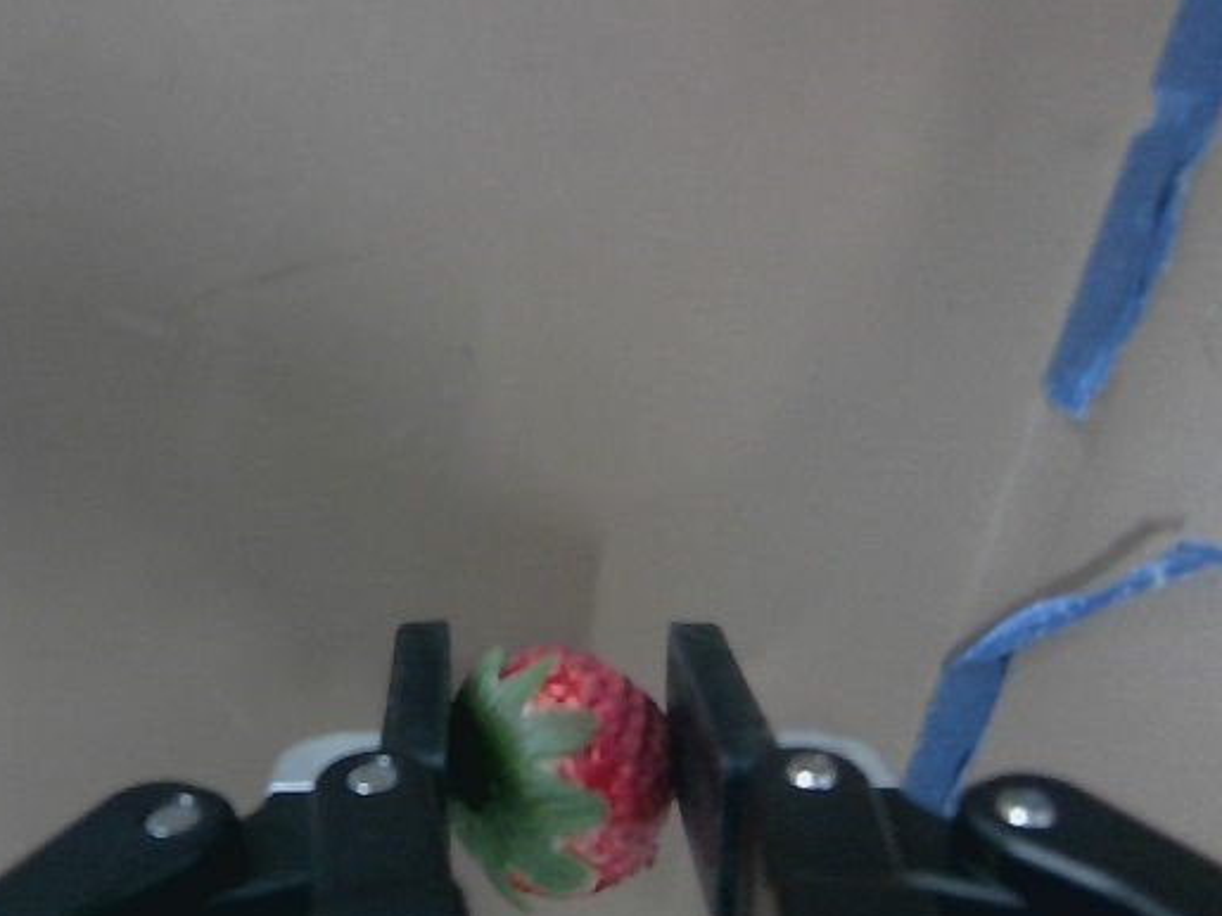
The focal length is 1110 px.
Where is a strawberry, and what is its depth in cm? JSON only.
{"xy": [561, 791], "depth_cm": 13.6}
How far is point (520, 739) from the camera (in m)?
0.139
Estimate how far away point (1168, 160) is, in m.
0.140
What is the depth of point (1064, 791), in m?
0.107
